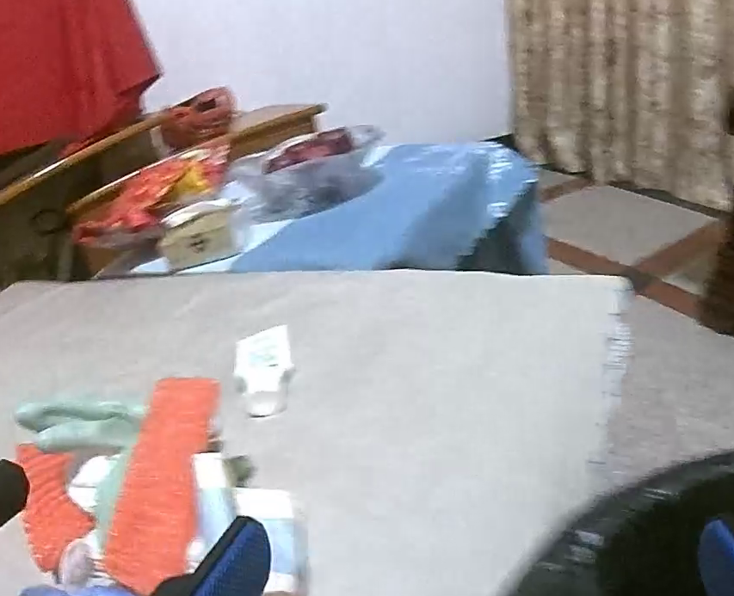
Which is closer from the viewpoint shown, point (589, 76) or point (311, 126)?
point (311, 126)

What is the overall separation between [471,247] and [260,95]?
134.8cm

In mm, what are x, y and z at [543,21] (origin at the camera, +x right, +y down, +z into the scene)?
(723, -1308, 2099)

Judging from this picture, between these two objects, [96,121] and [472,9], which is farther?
[472,9]

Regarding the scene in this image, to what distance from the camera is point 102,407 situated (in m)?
0.344

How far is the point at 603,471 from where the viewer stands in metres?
0.313

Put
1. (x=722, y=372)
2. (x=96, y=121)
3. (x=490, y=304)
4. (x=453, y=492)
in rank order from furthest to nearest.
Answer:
(x=96, y=121)
(x=722, y=372)
(x=490, y=304)
(x=453, y=492)

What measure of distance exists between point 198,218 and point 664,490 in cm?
67.5

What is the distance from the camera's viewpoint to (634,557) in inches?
8.41

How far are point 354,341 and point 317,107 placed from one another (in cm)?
128.2

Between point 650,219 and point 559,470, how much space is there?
5.716ft

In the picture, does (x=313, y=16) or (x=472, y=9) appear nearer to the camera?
(x=313, y=16)

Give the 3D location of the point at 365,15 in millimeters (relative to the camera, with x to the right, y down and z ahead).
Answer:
(-66, -1162, 1953)

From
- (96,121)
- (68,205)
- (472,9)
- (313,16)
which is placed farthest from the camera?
(472,9)

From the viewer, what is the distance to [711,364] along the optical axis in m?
1.000

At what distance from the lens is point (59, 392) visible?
53.6cm

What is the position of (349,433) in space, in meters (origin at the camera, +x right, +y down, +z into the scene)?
(-0.014, 0.095, 0.367)

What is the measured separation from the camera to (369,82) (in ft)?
6.817

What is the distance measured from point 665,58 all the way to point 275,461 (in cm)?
207.2

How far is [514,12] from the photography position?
222.1cm

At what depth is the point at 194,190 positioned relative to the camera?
0.871 metres

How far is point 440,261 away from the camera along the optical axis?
2.538 feet

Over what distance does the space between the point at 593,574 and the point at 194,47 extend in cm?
195.8
